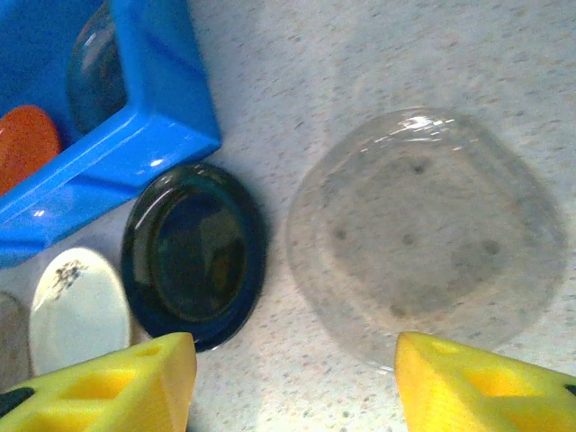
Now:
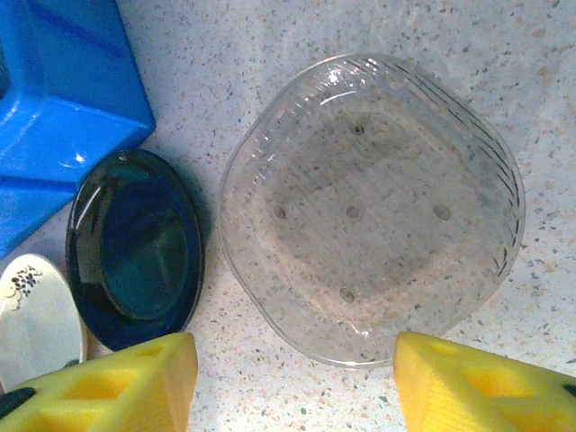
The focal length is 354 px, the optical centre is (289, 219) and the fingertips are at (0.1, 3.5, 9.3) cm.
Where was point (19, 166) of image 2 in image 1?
[102, 169]
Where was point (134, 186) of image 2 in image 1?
[198, 195]
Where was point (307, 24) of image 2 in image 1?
[378, 74]
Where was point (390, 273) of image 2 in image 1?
[439, 295]
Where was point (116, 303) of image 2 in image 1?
[166, 301]
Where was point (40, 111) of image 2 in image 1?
[146, 125]
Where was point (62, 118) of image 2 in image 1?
[156, 132]
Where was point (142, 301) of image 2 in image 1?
[193, 301]
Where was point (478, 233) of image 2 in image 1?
[521, 268]
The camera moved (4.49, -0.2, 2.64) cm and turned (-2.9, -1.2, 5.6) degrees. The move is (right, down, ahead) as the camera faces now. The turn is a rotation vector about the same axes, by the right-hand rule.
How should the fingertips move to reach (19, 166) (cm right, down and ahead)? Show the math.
Match in image 1: (102, 169)
Lens distortion: small
Without the rotation = (102, 169) rotated by (2.9, 1.2, -5.6) degrees = (105, 169)
Parallax in x = 105 − 19 = 86 px
Pixels from centre = 105 − 289 = -184 px
Depth = (focal length × move right − pixels from centre × move ahead) / parallax = (354 × 4.49 − (-184) × 2.64) / 86 = (1589.46 − (-485.76)) / 86 = 2075.22 / 86 = 24.1 cm
Right of the camera ≈ -18.6 cm
Down from the camera ≈ -3.7 cm
From the fingertips = (right, down, depth) − fingertips = (-18.6, -3.7, 24.1) − (0.1, 3.5, 9.3) = (-18.7, -7.2, 14.8) cm
Would the fingertips close on that exact spot? no
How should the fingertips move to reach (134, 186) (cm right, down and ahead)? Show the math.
Match in image 1: (198, 195)
Lens distortion: small
Without the rotation = (198, 195) rotated by (2.9, 1.2, -5.6) degrees = (203, 186)
Parallax in x = 203 − 134 = 69 px
Pixels from centre = 203 − 289 = -86 px
Depth = (focal length × move right − pixels from centre × move ahead) / parallax = (354 × 4.49 − (-86) × 2.64) / 69 = (1589.46 − (-227.04)) / 69 = 1816.5 / 69 = 26.3 cm
Right of the camera = (x − centre x) × depth / focal length = (134 − 289) × 26.3 / 354 = -11.5 cm
Down from the camera = (y − centre y) × depth / focal length = (186 − 219) × 26.3 / 354 = -2.5 cm
From the fingertips = (right, down, depth) − fingertips = (-11.5, -2.5, 26.3) − (0.1, 3.5, 9.3) = (-11.6, -6.0, 17.0) cm
Would the fingertips close on that exact spot? no
